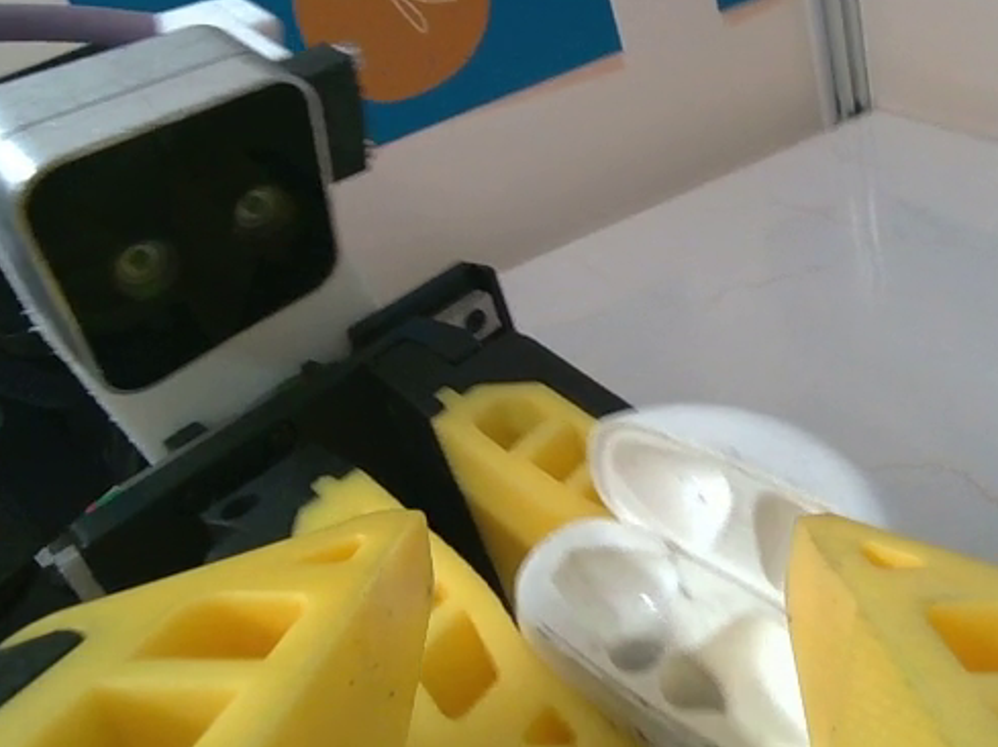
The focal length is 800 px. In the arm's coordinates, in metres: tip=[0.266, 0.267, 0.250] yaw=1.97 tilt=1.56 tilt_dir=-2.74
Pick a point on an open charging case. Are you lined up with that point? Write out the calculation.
Open charging case: at (664, 580)
Spot straight below the gripper: (635, 622)
Error right in the image: about 0.004 m
Error up in the image: about 0.005 m
Image right, in the arm's axes = (cos(yaw), sin(yaw)) = (cos(1.97), sin(1.97)) = (-0.389, 0.921)
Image up, in the arm's axes = (-sin(yaw), cos(yaw)) = (-0.921, -0.389)
Move = error right * image right + error up * image up = 0.004 * (-0.389, 0.921) + 0.005 * (-0.921, -0.389) = (-0.006, 0.002) m
Goal = tip + move = (0.266, 0.267) + (-0.006, 0.002) = (0.260, 0.269) m
Distance to move = sqrt((-0.006)^2 + 0.002^2) = 0.006 m
Lined up (within 0.02 m)? 0.006 < 0.02, so yes
